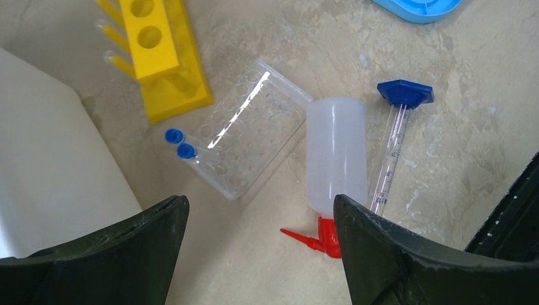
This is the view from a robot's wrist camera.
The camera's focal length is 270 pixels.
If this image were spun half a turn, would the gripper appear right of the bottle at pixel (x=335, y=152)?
yes
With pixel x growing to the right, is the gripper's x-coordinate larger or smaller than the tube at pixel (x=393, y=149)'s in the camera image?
smaller
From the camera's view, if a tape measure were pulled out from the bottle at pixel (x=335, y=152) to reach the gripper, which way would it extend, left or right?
left
